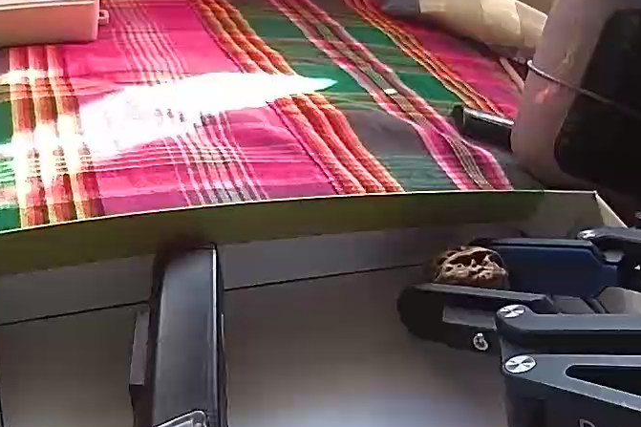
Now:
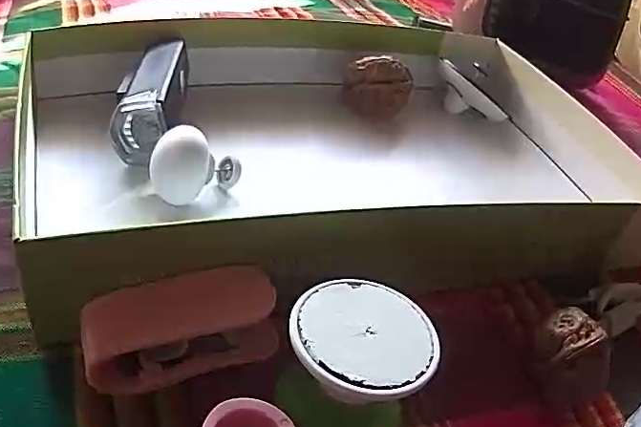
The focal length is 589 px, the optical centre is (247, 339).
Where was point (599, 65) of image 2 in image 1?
out of view
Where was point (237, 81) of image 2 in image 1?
[276, 280]
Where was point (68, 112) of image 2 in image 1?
[36, 358]
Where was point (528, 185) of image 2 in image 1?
hidden
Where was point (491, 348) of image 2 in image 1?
out of view
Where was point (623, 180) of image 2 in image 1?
out of view
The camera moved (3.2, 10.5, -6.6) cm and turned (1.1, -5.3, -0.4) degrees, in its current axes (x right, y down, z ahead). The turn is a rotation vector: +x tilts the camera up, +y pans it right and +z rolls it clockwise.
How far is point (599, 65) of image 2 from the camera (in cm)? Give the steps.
Same point in image 1: out of view, so can't triangulate
Depth ~ 30.9 cm
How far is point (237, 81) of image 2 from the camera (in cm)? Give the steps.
Same point in image 1: (276, 280)
Lens distortion: too large to triangulate
Depth ~ 25.5 cm
